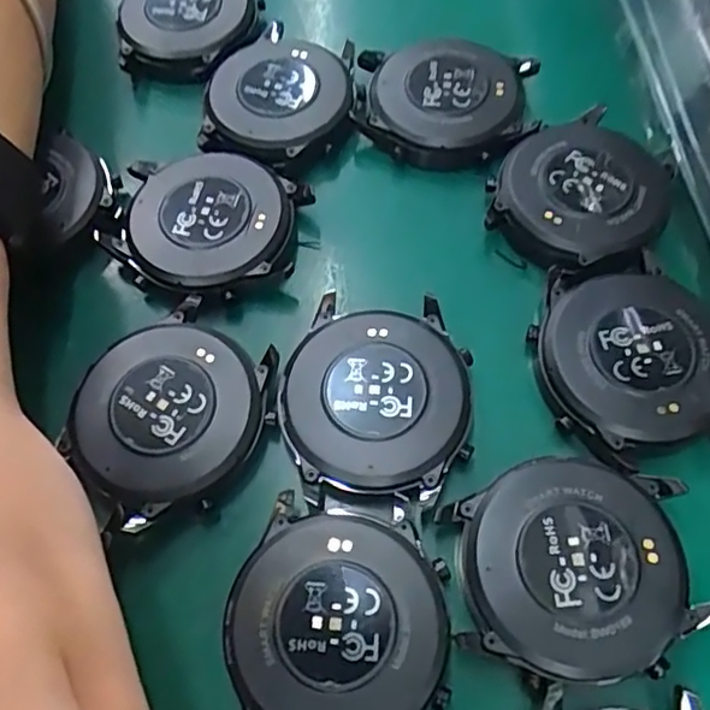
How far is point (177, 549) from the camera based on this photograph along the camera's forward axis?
0.154 m

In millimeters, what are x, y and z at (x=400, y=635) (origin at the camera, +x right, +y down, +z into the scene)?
(9, 56, 135)

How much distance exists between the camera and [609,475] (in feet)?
0.484

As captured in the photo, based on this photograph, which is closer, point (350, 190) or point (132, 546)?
point (132, 546)

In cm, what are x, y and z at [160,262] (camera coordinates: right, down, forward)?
(-5.1, -2.4, 17.9)

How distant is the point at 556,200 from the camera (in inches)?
7.08

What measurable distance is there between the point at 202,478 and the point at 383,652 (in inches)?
2.12

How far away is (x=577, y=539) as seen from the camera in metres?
0.141

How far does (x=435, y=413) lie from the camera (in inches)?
6.14

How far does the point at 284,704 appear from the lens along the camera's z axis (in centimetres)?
13.1

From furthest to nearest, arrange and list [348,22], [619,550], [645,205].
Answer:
[348,22]
[645,205]
[619,550]

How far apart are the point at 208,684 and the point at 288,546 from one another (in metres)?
0.033

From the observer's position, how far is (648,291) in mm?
165

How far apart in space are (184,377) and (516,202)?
0.098m

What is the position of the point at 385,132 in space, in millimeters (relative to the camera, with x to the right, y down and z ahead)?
(9, -65, 201)

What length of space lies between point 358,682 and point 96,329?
4.40 inches

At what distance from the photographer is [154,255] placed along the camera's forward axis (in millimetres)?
179

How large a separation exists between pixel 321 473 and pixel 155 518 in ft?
0.124

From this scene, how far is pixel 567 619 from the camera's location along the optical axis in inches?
5.33

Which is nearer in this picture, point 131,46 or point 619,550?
point 619,550

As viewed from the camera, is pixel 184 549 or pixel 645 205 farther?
pixel 645 205

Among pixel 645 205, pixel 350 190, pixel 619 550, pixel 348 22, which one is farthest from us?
pixel 348 22

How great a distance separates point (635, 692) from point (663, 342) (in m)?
0.076
